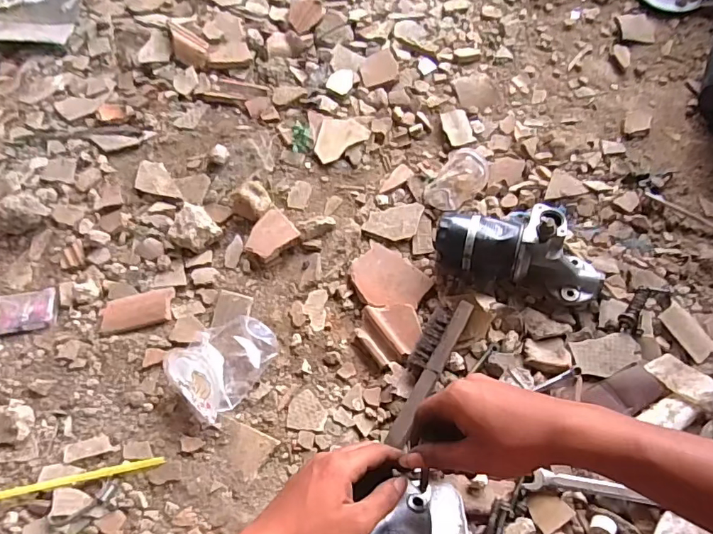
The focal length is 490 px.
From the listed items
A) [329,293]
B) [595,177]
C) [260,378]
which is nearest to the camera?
[260,378]

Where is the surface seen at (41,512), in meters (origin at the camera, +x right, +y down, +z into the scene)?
(-0.351, 0.278, 0.563)

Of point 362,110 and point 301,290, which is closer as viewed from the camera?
point 301,290

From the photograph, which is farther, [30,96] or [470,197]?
[30,96]

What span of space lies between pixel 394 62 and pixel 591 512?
77.7 centimetres

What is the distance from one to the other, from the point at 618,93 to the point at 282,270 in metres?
0.659

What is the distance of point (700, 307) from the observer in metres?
0.656

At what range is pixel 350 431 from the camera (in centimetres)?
60.0

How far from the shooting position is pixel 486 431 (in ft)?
1.075

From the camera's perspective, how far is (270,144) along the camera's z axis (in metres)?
0.822

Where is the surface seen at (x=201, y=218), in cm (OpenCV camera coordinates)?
(-21.4, -6.4, 73.4)

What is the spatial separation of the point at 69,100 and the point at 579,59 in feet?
2.884

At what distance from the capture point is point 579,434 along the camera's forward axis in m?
0.297

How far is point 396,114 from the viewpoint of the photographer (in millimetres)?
866

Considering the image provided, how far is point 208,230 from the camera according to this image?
73.1cm

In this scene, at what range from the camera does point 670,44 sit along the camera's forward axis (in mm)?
922

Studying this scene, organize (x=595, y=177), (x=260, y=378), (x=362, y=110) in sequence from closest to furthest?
(x=260, y=378)
(x=595, y=177)
(x=362, y=110)

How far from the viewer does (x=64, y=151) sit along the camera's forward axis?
2.774ft

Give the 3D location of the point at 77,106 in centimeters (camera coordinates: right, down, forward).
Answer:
(-44.6, -25.4, 88.7)

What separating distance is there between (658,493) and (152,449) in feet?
1.786

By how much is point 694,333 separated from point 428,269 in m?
0.377

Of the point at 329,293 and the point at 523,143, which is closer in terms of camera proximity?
the point at 329,293

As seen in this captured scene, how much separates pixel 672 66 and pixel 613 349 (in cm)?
59.7
